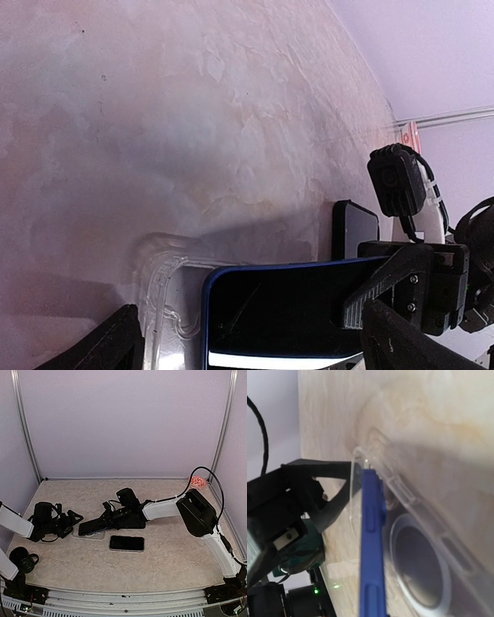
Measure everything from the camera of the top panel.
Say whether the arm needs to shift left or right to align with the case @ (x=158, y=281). left
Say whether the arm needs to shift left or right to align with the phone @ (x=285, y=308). right
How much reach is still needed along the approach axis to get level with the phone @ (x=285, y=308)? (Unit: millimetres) 26 mm
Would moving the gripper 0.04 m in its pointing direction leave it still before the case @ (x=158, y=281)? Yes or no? no
